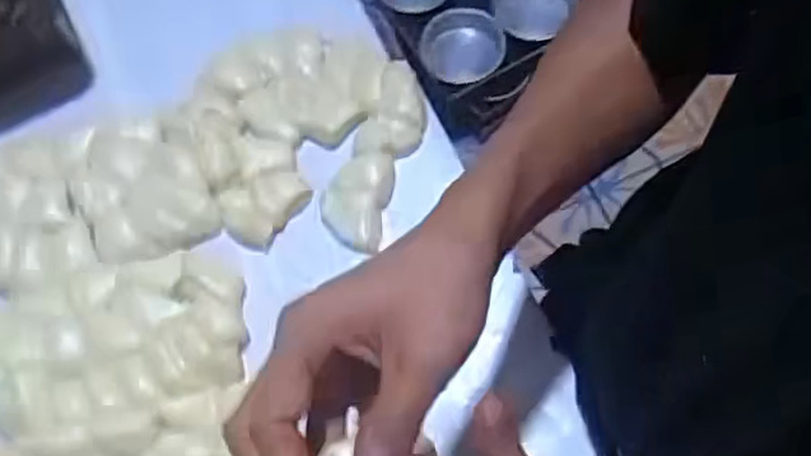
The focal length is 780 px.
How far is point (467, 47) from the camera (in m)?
1.479
